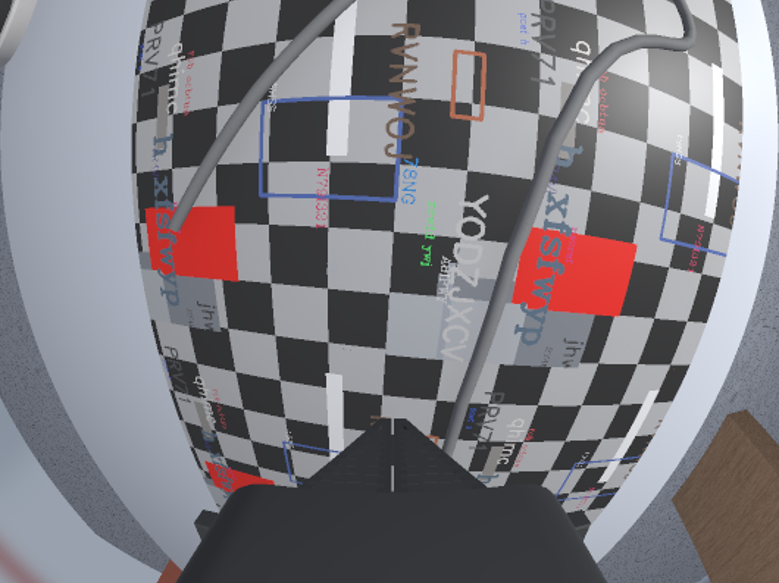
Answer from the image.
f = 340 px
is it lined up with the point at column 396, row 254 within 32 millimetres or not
No.
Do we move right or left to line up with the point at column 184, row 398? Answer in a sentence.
To line up with the point at column 184, row 398, the gripper must shift left.
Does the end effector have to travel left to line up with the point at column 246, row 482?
Yes.
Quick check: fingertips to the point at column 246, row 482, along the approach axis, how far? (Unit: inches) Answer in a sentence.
Looking down the gripper's axis, the fingertips are behind the point at column 246, row 482 by 2.6 inches.
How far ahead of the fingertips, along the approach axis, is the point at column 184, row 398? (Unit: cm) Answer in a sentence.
Projected onto the approach axis, the distance from the fingertips to the point at column 184, row 398 comes to 5.1 centimetres.
